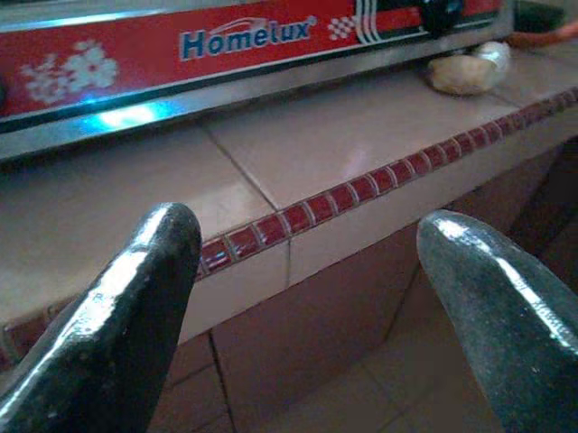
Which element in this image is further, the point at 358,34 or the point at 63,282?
the point at 358,34

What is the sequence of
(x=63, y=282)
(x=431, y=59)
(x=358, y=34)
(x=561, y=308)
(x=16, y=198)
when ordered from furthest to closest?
(x=431, y=59) > (x=358, y=34) > (x=16, y=198) > (x=63, y=282) > (x=561, y=308)

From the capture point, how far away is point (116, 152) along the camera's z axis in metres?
0.278

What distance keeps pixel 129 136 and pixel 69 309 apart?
26.2 centimetres

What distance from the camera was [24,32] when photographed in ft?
0.706

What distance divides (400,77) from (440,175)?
0.142 meters

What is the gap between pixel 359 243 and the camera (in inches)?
11.88

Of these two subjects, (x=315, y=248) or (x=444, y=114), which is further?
(x=444, y=114)

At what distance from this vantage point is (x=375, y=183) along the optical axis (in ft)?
0.895

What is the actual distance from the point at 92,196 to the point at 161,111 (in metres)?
0.075

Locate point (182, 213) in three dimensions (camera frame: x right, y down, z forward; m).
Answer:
(-0.027, -0.001, 0.092)

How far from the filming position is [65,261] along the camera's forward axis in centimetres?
20.9

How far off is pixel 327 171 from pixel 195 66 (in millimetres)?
123

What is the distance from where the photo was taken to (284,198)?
25.3cm

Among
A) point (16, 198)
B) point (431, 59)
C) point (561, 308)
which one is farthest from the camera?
point (431, 59)

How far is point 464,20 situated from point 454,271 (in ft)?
1.351

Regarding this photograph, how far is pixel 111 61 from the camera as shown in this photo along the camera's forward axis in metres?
0.240

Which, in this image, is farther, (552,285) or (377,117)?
(377,117)

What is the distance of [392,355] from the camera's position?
83.3cm

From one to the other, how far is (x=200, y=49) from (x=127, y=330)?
25.1 centimetres

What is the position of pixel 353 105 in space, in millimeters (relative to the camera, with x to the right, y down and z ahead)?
(57, -105, 345)

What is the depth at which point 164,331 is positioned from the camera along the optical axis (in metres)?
0.077

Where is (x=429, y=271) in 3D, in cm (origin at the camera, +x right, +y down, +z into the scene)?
(3.7, 1.5, 9.9)
